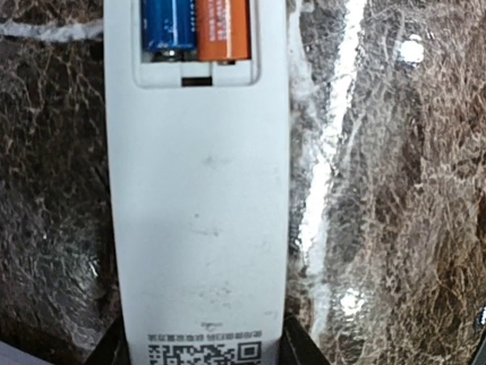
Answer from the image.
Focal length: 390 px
(1) Find how much the orange battery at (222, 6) is above or below the end effector axis, per the wrist camera. [millimeters] Leave out the unit. Count down as positive.
Solution: -79
